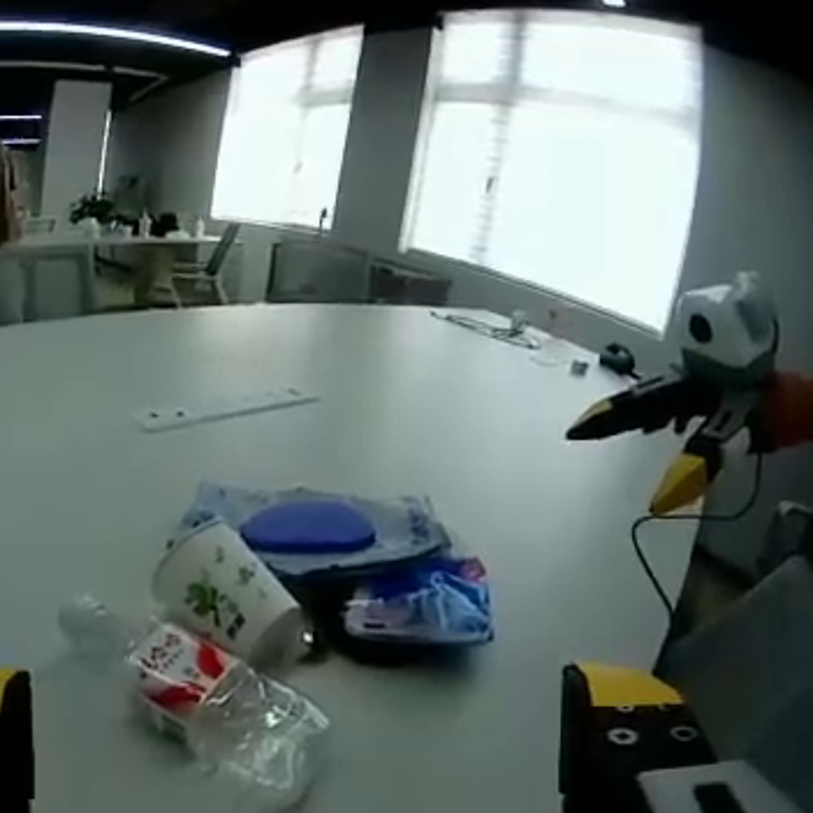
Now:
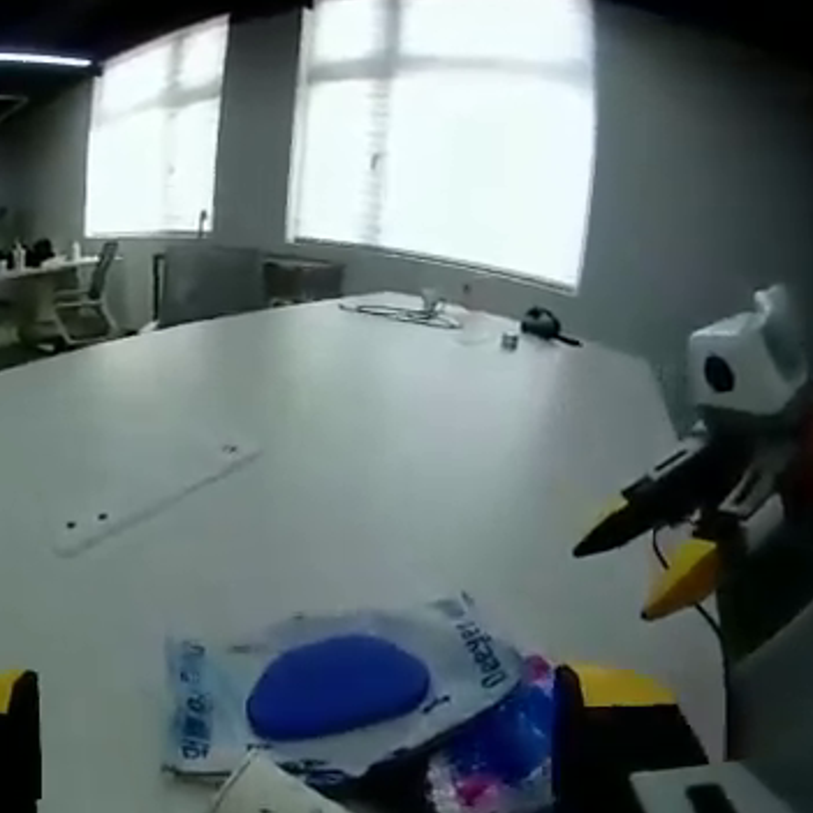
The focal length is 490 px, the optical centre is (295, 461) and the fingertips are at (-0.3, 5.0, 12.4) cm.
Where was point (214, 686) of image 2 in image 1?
[223, 511]
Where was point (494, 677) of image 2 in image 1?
[420, 540]
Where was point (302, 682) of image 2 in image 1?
[283, 519]
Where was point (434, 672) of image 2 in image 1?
[379, 532]
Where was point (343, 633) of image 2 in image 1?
[325, 500]
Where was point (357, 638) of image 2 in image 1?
[333, 503]
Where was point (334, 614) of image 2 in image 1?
[324, 491]
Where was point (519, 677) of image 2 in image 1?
[439, 547]
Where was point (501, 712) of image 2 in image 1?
[424, 572]
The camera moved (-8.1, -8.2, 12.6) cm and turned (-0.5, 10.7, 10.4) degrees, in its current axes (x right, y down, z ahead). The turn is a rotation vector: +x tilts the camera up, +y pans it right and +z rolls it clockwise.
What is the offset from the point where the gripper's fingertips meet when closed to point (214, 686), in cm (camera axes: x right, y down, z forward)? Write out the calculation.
Same point in image 1: (223, 511)
Lens distortion: too large to triangulate
Depth by eye ≈ 28.1 cm
Right of the camera ≈ -5.1 cm
Down from the camera ≈ 14.1 cm
Offset = (right, down, depth) − fingertips = (-5.1, 14.1, 28.1) − (-0.3, 5.0, 12.4) = (-4.8, 9.1, 15.7) cm
If I closed now, would that point be between the fingertips? no
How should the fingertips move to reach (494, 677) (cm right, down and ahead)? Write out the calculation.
Same point in image 1: (420, 540)
Lens distortion: too large to triangulate
Depth by eye ≈ 25.2 cm
Right of the camera ≈ 11.7 cm
Down from the camera ≈ 12.8 cm
Offset = (right, down, depth) − fingertips = (11.7, 12.8, 25.2) − (-0.3, 5.0, 12.4) = (12.0, 7.8, 12.8) cm
If I closed now, would that point be between the fingertips? no
